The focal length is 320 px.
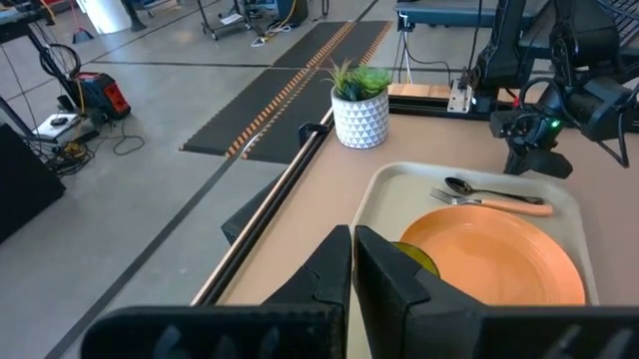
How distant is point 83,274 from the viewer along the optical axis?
1901mm

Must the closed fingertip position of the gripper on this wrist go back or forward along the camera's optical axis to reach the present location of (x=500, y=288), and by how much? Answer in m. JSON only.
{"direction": "forward", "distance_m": 0.371}

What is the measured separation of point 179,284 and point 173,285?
0.034 meters

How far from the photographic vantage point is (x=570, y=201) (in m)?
0.571

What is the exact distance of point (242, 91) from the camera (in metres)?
3.314

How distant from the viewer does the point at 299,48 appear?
398.9cm

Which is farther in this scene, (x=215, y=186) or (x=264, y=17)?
(x=264, y=17)

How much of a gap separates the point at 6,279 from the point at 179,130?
5.298 feet

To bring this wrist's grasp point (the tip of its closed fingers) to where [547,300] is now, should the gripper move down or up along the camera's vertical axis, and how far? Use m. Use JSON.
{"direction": "down", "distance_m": 0.148}

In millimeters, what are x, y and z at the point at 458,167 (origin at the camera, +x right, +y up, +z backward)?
(296, 36, -701)

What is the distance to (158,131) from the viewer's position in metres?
3.052

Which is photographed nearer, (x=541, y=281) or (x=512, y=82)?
(x=541, y=281)

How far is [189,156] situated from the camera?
2664 mm

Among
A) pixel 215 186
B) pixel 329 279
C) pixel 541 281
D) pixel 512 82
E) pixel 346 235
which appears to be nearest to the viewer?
pixel 329 279

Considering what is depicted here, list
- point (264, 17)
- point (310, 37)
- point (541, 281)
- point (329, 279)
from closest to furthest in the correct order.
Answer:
1. point (329, 279)
2. point (541, 281)
3. point (310, 37)
4. point (264, 17)

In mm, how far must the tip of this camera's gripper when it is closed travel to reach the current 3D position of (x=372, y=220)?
524

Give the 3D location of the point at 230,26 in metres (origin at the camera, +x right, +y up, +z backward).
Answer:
(-1.374, 2.337, -4.773)

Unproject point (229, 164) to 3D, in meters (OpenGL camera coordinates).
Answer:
(-0.722, 0.151, -2.497)

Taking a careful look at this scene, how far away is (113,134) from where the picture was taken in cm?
317.0

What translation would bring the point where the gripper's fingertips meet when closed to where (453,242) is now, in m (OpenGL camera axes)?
(0.216, -0.083, -0.446)

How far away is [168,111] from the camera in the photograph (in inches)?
130.49

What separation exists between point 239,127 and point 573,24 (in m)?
2.580

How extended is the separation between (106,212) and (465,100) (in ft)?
7.997

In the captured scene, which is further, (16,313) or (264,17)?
(264,17)

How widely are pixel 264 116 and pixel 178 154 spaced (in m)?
0.793

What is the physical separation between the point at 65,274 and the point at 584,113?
2502 mm

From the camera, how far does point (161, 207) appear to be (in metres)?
2.231
